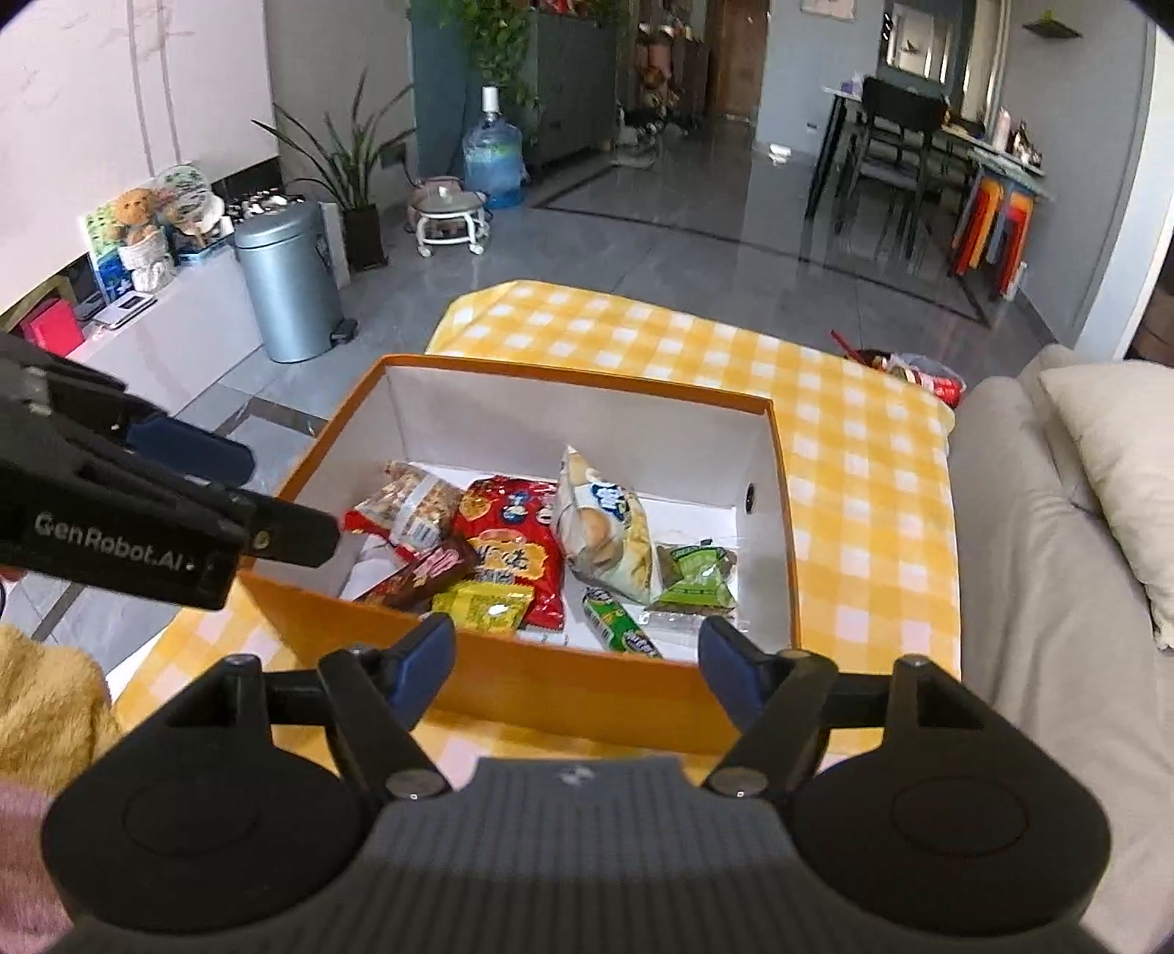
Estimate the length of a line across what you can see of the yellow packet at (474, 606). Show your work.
True size ≈ 6.3 cm
Edges: (431, 601), (525, 613)
Size in pixels = sqrt((525 - 431)^2 + (613 - 601)^2) = 95 px
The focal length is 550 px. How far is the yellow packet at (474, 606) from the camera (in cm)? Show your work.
Distance from the camera = focal length * true size / size in pixels = 550 * 6.3 / 95 = 36.5 cm
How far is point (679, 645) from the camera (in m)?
0.360
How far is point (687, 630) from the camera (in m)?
0.360
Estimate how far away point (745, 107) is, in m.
4.145
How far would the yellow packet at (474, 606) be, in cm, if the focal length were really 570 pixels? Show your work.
Distance from the camera = focal length * true size / size in pixels = 570 * 6.3 / 95 = 37.8 cm
